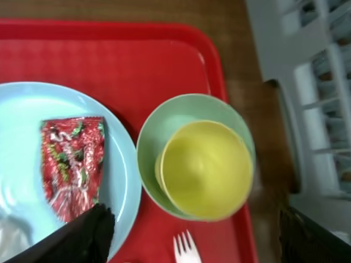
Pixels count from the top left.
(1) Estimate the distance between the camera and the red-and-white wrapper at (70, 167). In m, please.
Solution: 0.220 m.
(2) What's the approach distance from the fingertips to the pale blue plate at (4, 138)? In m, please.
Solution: 0.119 m.
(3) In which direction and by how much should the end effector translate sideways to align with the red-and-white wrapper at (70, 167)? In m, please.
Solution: Left by 0.115 m.
